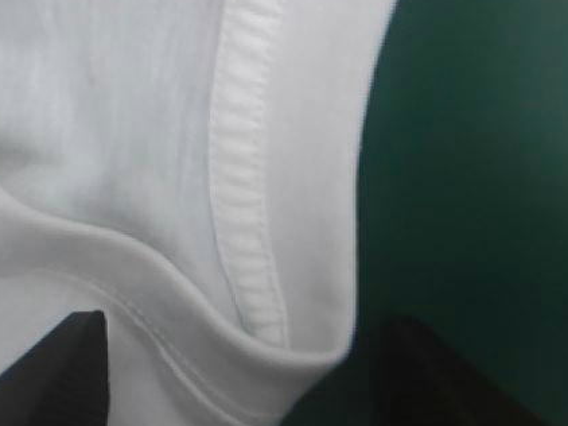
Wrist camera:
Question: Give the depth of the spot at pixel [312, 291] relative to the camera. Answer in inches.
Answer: 4.5 inches

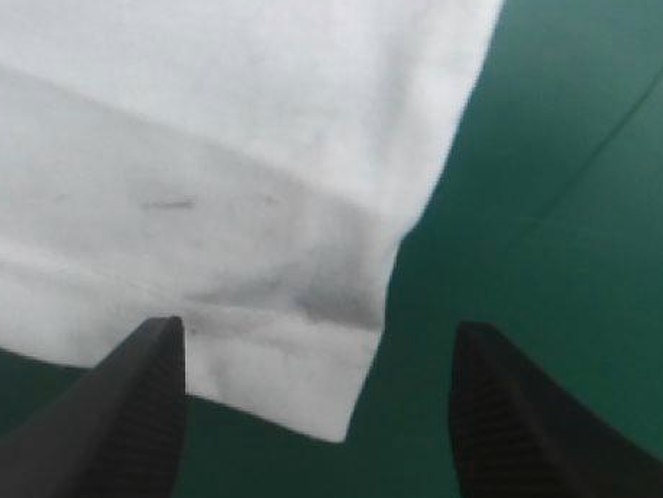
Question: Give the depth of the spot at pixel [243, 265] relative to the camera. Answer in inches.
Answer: 5.5 inches

